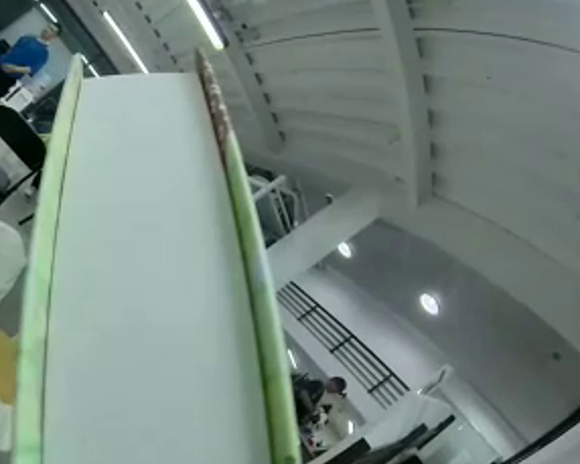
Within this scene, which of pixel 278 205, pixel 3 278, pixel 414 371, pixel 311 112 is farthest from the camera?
pixel 414 371

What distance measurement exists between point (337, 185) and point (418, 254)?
16.486ft

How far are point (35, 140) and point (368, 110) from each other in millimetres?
2536

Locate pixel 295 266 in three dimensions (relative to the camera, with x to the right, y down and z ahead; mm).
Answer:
(47, 282, 2663)

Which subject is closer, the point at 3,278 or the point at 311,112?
the point at 3,278

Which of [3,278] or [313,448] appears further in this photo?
[313,448]

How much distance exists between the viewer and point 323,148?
145.86 inches

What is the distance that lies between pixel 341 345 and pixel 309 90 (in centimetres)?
667.4

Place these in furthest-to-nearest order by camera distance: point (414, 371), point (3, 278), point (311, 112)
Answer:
point (414, 371) → point (311, 112) → point (3, 278)

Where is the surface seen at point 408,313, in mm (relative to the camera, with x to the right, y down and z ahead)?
(3273, 2002, 8529)

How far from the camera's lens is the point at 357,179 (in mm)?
3206

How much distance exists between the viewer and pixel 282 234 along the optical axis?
2.904 meters

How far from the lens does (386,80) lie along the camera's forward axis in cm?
249.3

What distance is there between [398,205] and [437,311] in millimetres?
6016

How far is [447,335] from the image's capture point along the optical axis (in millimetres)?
7818

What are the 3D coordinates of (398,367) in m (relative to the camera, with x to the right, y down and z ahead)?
(3.012, 3.296, 7.863)

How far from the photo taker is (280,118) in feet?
12.949

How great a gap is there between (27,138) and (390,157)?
2799 mm

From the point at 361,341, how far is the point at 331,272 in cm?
234.6

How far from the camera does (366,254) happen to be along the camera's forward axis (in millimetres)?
8991

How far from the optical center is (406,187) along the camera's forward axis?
264.0 centimetres

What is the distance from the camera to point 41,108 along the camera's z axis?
4730 millimetres
